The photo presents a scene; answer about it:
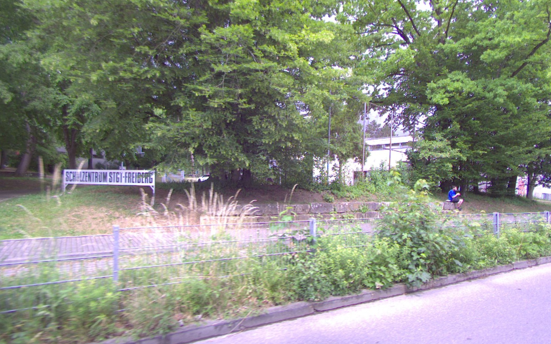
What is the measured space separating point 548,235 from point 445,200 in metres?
9.20

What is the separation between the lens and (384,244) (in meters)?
5.10

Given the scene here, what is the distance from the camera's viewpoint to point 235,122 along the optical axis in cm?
1131

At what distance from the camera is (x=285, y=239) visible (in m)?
5.27

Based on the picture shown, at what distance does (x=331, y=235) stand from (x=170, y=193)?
8.39 metres

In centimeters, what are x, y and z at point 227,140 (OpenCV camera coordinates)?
(-147, -92, 1012)

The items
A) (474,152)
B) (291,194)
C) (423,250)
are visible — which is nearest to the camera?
(423,250)

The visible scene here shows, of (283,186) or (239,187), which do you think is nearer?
(239,187)

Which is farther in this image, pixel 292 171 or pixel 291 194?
pixel 291 194

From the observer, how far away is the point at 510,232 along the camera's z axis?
7293 millimetres

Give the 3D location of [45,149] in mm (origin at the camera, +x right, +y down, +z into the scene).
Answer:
(-25028, -2328, 35352)

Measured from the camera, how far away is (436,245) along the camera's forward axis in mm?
4981

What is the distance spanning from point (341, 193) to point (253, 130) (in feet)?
17.7

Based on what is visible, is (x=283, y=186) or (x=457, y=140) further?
(x=457, y=140)

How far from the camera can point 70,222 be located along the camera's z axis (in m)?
9.12

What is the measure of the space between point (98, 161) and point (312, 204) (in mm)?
62511

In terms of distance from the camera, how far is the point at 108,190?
11771 millimetres

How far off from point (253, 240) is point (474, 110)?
15.6m

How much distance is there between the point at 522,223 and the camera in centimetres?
811

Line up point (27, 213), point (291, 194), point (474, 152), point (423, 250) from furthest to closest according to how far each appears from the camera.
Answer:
point (474, 152), point (291, 194), point (27, 213), point (423, 250)

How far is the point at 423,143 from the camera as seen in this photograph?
1785 cm

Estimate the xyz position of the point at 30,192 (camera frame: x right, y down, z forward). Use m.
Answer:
(-9.58, 0.76, 12.67)

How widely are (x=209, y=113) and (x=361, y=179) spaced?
29.7ft
